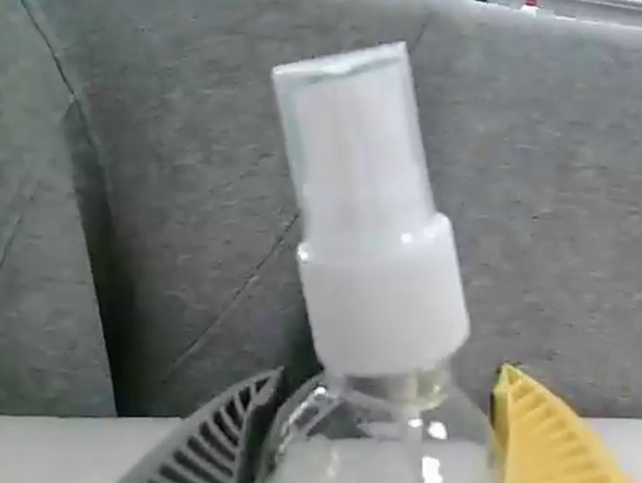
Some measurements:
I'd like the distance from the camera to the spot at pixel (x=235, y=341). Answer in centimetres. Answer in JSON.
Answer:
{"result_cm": 32.4}
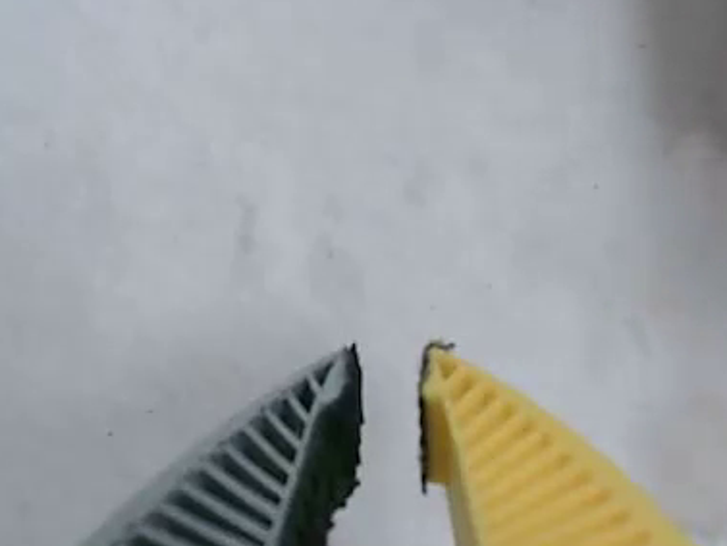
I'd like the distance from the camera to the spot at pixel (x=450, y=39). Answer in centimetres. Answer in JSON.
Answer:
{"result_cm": 20.3}
